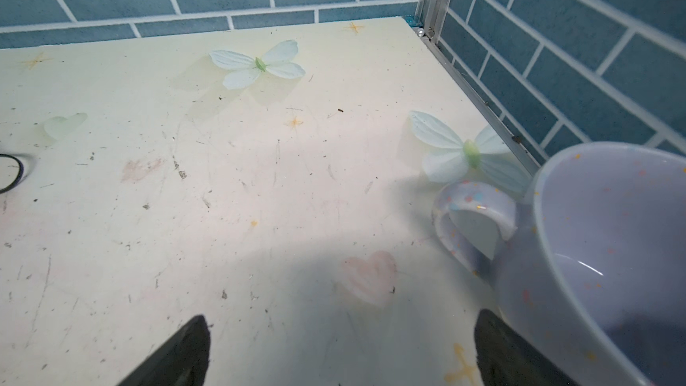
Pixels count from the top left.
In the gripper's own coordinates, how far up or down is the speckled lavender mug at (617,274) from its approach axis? Down by 29 millimetres
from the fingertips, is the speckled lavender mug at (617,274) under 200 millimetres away Yes
